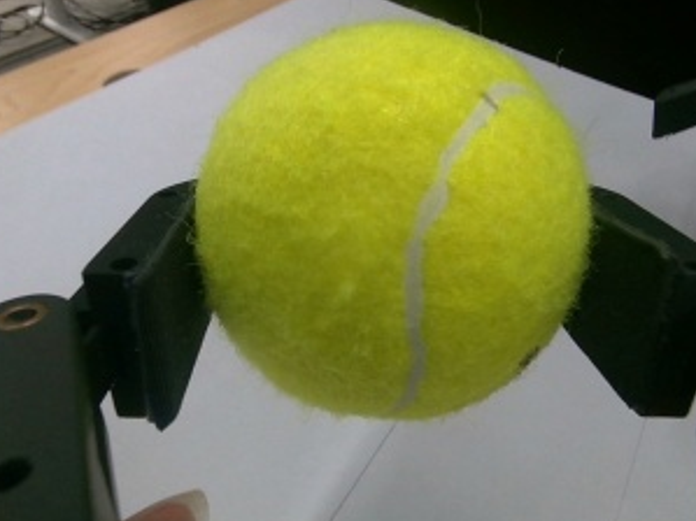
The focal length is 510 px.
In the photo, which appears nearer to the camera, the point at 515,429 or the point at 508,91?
the point at 508,91

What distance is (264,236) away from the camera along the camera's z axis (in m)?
0.060

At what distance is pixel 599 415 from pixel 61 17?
201.4cm

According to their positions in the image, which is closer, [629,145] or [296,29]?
[629,145]

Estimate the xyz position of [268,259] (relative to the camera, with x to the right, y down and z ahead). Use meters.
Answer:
(-0.009, 0.000, 0.061)

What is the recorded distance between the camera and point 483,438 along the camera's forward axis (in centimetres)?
21.8

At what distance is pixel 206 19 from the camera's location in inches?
19.37

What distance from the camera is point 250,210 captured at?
6.1cm

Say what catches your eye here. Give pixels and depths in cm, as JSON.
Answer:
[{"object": "tennis ball", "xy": [392, 217], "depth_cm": 5.6}]

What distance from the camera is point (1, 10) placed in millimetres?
1780

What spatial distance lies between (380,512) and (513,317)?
0.161m

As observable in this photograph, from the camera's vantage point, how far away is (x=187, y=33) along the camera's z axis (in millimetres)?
470

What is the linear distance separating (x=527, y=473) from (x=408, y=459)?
0.164ft

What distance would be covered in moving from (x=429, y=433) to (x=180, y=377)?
6.31 inches

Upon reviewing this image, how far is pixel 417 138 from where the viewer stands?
56 millimetres

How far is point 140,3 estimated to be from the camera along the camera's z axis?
188.6 centimetres

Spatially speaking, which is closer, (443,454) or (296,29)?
(443,454)

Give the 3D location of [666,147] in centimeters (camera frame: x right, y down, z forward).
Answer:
(24.2, -8.6, 38.0)
